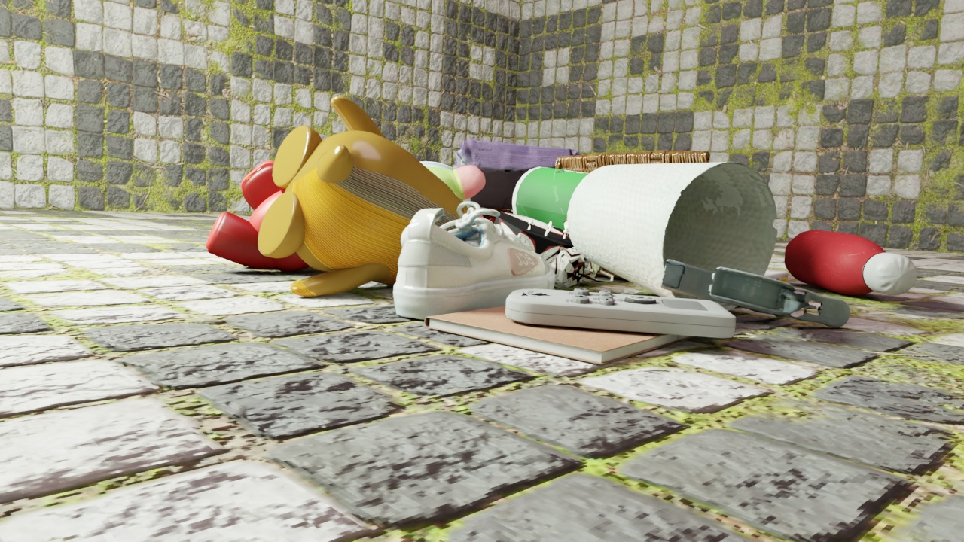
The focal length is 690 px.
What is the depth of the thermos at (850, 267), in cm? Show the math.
Edges: (785, 252), (916, 277)
Physical span parallel to the image plane: about 15.9 cm
Apparent span = sqrt((916 - 785)^2 + (277 - 252)^2) = 133 px
Distance = focal length * physical span / apparent span = 690 * 15.9 / 133 = 82.5 cm
